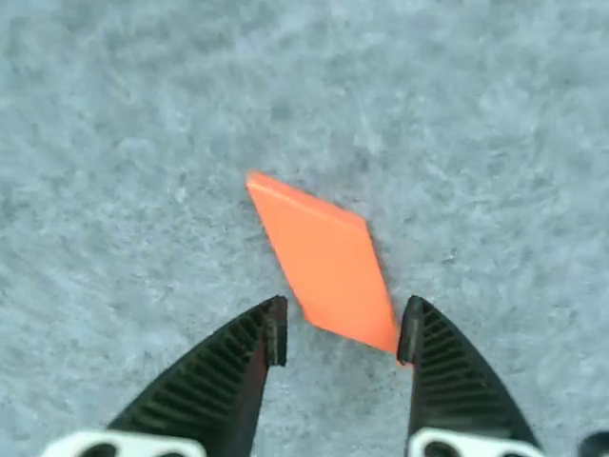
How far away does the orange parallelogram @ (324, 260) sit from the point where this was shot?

Around 11.9cm.

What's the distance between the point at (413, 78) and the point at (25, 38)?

Around 9.4cm.

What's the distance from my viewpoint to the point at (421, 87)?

Around 10.5cm.

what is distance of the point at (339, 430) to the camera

Around 16.7cm.

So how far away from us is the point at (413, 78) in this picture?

Around 10.4cm.

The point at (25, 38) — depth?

Around 10.2cm.

